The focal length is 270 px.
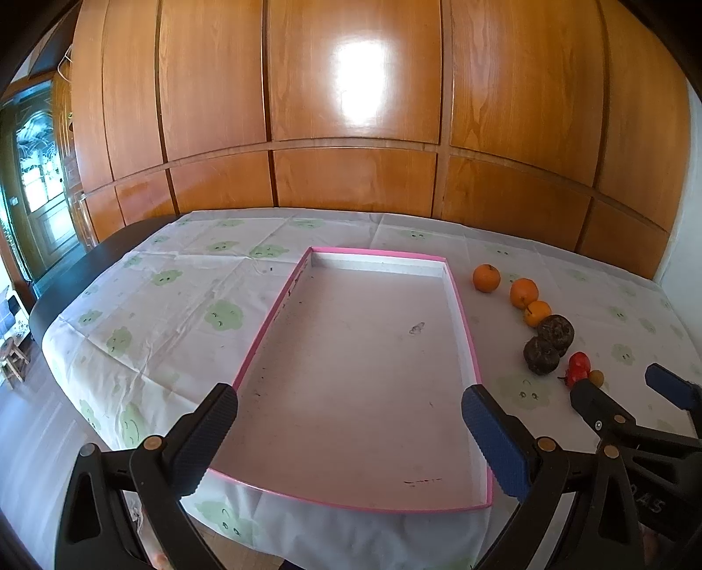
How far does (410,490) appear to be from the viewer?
6.04 inches

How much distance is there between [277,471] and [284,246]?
1.173ft

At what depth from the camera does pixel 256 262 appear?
40.0cm

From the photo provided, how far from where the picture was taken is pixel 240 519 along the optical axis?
0.138 metres

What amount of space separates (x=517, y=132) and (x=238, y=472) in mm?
680

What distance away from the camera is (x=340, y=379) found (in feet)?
0.764

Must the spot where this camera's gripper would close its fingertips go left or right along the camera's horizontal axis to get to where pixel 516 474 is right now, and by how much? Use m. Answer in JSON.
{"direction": "right", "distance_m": 0.050}

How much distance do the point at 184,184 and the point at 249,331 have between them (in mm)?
655

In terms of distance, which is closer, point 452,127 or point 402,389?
point 402,389

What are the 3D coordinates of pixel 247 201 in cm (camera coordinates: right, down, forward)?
(-27.1, -27.6, 64.3)

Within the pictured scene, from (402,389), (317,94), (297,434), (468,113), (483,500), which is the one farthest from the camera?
(317,94)

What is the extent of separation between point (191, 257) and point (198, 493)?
16.27 inches

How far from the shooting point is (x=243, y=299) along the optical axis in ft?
1.083

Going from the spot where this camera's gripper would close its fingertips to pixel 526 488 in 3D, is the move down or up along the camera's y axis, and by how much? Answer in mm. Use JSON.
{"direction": "down", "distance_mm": 17}

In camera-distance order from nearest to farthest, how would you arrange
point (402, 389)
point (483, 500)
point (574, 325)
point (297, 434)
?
point (483, 500) → point (297, 434) → point (402, 389) → point (574, 325)

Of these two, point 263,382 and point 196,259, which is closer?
point 263,382

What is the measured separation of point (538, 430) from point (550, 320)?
139 millimetres

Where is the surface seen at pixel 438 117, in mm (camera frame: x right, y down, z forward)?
(178, -375, 421)

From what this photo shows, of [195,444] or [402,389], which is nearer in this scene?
[195,444]

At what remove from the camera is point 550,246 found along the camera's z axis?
18.98 inches

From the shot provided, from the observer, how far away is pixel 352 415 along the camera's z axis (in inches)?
8.08

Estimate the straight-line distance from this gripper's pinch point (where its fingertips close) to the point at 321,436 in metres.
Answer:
0.091

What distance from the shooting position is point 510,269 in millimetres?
398

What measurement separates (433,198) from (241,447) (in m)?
0.567

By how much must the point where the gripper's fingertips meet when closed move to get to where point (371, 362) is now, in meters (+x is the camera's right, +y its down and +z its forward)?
(0.021, 0.019, 0.117)

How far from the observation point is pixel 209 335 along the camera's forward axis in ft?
0.918

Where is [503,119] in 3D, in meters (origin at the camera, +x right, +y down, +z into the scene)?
(0.310, -0.375, 0.380)
